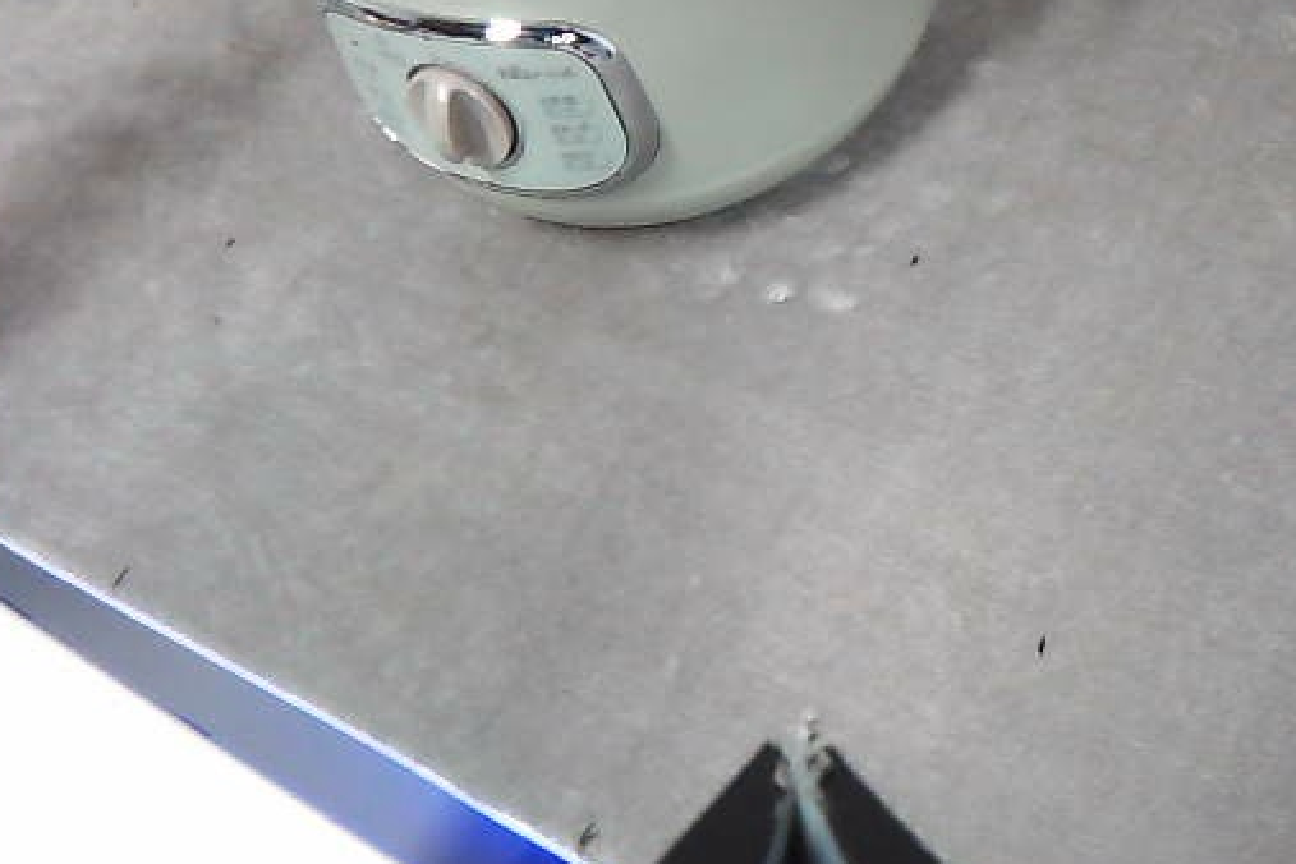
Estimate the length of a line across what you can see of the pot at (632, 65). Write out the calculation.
True span ~ 20.1 cm
Opposite edges: (351, 83), (893, 83)
Span in pixels = 893 - 351 = 542 px
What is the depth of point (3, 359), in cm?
48.8
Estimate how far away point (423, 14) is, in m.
0.37
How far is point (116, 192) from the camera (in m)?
0.52
